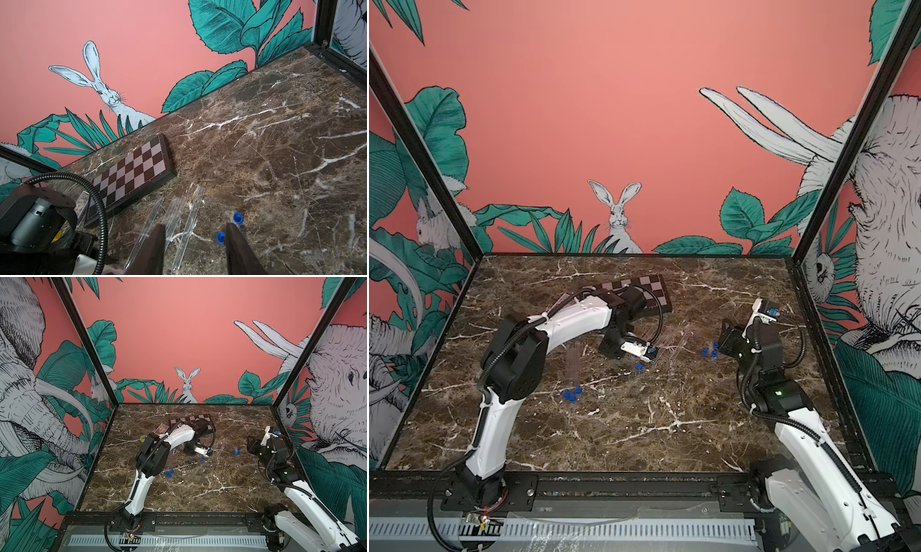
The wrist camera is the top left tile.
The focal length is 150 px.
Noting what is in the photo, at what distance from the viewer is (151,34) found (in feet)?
1.454

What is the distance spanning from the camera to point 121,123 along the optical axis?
64.5cm

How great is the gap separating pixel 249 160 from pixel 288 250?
15.3 cm

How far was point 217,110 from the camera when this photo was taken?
457mm

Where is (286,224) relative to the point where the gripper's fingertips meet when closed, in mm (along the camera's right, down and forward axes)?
(158, 78, 139)

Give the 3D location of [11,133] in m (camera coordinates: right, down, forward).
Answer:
(-0.667, -0.014, 0.643)

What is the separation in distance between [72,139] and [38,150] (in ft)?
0.572

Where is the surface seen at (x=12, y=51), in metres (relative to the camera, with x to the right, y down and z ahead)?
(-0.469, -0.220, 0.461)

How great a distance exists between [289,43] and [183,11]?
0.337 metres

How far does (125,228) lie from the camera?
0.387 metres

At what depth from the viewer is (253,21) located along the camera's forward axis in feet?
1.397

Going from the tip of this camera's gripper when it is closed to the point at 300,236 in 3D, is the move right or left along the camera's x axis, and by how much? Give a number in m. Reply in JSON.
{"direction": "right", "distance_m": 0.170}

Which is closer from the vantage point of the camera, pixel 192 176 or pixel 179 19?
pixel 192 176

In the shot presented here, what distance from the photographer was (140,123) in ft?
2.124

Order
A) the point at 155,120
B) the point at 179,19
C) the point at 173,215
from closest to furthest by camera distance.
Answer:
the point at 173,215, the point at 179,19, the point at 155,120

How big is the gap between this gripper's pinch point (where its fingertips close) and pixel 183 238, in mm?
248

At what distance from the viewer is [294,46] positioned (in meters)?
0.470

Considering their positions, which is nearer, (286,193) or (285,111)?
(286,193)

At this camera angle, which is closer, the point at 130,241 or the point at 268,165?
the point at 268,165

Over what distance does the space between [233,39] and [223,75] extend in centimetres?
10.3

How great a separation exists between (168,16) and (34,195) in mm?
448

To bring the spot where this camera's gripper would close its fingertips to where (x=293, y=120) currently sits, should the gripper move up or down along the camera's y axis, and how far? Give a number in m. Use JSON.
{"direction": "up", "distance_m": 0.088}

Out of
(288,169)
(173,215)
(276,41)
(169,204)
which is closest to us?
(288,169)

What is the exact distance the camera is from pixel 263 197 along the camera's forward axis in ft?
0.885

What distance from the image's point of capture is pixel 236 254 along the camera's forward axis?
0.065m

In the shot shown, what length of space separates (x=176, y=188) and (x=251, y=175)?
0.176m

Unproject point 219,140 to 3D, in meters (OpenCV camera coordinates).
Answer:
(0.094, 0.008, 0.391)
